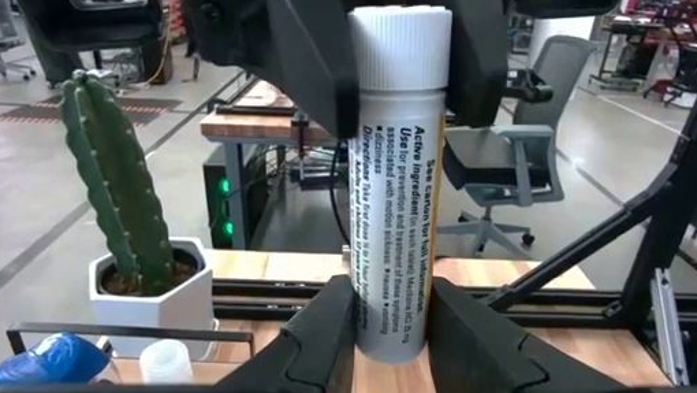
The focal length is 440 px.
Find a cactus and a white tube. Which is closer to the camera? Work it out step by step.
Cactus: at (115, 177), depth ~ 45.8 cm
White tube: at (387, 177), depth ~ 8.5 cm
Depths: 8.5 < 45.8
Answer: white tube
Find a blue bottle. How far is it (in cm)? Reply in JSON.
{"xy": [47, 362], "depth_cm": 26.0}
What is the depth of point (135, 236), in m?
0.48
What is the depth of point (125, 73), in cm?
546.8
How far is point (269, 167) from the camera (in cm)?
262.7
